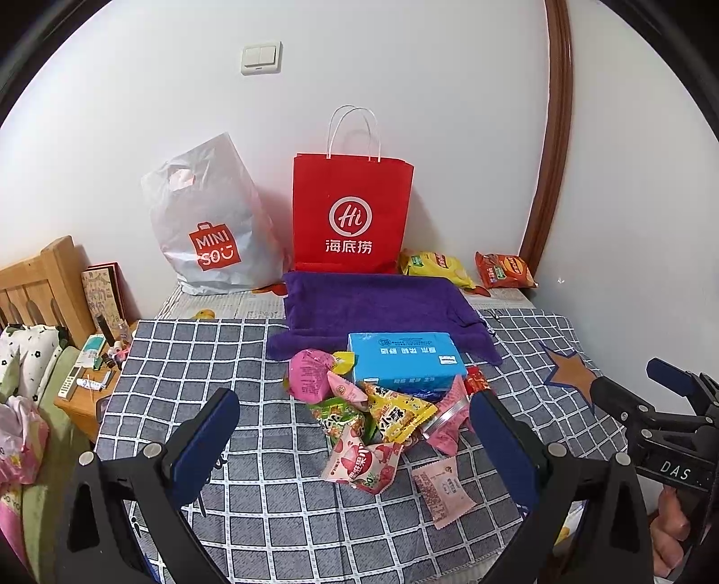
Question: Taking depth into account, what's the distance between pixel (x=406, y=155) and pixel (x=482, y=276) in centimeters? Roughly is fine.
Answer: About 37 centimetres apart.

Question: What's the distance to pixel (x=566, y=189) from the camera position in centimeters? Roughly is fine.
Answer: Roughly 57 centimetres.

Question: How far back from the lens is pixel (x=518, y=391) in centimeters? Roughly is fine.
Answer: Estimated at 39 centimetres.

